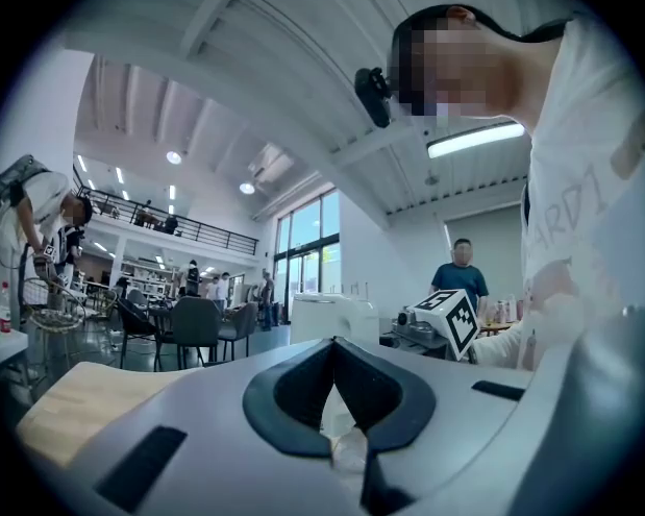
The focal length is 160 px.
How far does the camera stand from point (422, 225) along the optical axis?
3004 mm

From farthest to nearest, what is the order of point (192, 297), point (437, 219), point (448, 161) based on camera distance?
point (437, 219), point (448, 161), point (192, 297)

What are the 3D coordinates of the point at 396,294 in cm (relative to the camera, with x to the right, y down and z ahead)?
(156.8, 77.6, 310.2)

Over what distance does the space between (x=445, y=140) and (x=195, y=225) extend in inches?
252.96

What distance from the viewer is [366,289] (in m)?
3.515

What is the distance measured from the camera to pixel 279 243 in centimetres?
578.1

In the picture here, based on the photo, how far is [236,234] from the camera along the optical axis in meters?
5.309

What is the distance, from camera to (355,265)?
12.420 feet

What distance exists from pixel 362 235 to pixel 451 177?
230.3 centimetres

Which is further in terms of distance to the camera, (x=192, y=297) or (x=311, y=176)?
(x=311, y=176)

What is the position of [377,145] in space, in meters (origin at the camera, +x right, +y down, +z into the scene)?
(0.644, -1.335, 1.570)

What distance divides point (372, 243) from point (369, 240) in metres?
0.117

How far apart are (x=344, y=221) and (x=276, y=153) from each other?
2769 millimetres

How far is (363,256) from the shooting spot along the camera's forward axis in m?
3.719

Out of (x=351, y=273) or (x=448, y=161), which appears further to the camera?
(x=351, y=273)

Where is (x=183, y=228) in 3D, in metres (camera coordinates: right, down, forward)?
(-4.543, -0.965, 4.179)

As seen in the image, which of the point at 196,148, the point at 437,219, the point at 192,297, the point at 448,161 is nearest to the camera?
the point at 192,297

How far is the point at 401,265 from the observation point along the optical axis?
3153mm

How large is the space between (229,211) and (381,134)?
18.072 ft

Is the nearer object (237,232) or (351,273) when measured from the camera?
(351,273)

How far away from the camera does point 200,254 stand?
433.0 centimetres

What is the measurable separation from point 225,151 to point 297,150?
4468mm

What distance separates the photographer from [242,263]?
521.9 centimetres
